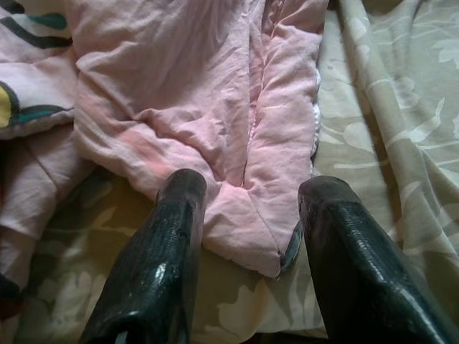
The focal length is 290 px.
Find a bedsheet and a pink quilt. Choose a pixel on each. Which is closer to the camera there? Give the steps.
Bedsheet: at (389, 60), depth ~ 28.2 cm
Pink quilt: at (201, 85), depth ~ 21.8 cm
Depths: 21.8 < 28.2
Answer: pink quilt
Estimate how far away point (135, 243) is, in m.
0.06
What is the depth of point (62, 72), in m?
0.20
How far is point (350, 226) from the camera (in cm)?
6.5
